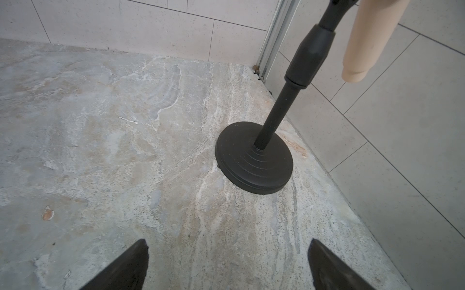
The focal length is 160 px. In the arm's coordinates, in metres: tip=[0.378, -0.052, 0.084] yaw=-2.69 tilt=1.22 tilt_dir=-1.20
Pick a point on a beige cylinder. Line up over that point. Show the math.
Beige cylinder: pixel (380, 13)
Where the gripper would land: (207, 271)
Gap right in the image ≈ 0.105 m
Gap up in the image ≈ 0.143 m
Image right, in the arm's axes = (cos(yaw), sin(yaw)) = (cos(-2.69), sin(-2.69)) = (-0.900, -0.436)
Image up, in the arm's axes = (-sin(yaw), cos(yaw)) = (0.436, -0.900)
Move = gap right · image right + gap up · image up = 0.105 · (-0.900, -0.436) + 0.143 · (0.436, -0.900) = (-0.032, -0.174) m
Goal = tip + move = (0.378, -0.052) + (-0.032, -0.174) = (0.346, -0.226) m
Length of the move = √((-0.032)² + (-0.174)²) = 0.177 m
Already lined up (within 0.02 m)? 0.177 ≥ 0.02, so no
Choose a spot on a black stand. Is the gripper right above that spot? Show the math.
Black stand: pixel (254, 157)
Where the gripper would land: (207, 271)
Gap right in the image ≈ 0.054 m
Gap up in the image ≈ 0.125 m
Image right, in the arm's axes = (cos(yaw), sin(yaw)) = (cos(-2.69), sin(-2.69)) = (-0.900, -0.436)
Image up, in the arm's axes = (-sin(yaw), cos(yaw)) = (0.436, -0.900)
Move = gap right · image right + gap up · image up = 0.054 · (-0.900, -0.436) + 0.125 · (0.436, -0.900) = (0.006, -0.136) m
Goal = tip + move = (0.378, -0.052) + (0.006, -0.136) = (0.384, -0.188) m
Length of the move = √(0.006² + (-0.136)²) = 0.136 m
Lined up (within 0.02 m)? 0.136 ≥ 0.02, so no
